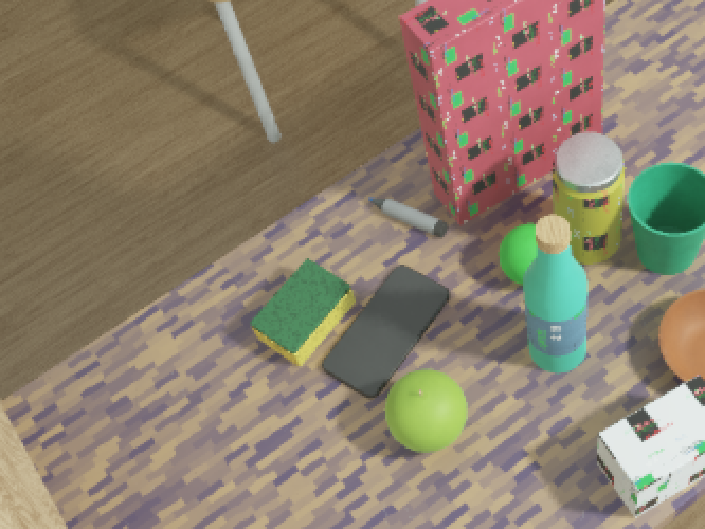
Are the camera and the sponge at column 303, row 312 separated by more than 200 centimetres? True or false?
False.
Quick one: depth of the spot at pixel column 320, row 316?
Roughly 117.9 centimetres.
the depth at the box at column 509, row 68?
Roughly 107.8 centimetres.
Estimate depth: the jar at column 589, row 195.
Roughly 108.0 centimetres.
distance from camera to the spot at pixel column 676, row 301?
Roughly 111.5 centimetres.
How far away does the spot at pixel column 551, row 132 sit from the point where this was shot?
Roughly 120.3 centimetres.
How much depth separates the spot at pixel column 640, row 441 from the spot at pixel column 682, row 221?
Roughly 17.4 centimetres.
For this image, determine the depth of the spot at pixel column 337, row 274.
Roughly 124.5 centimetres.
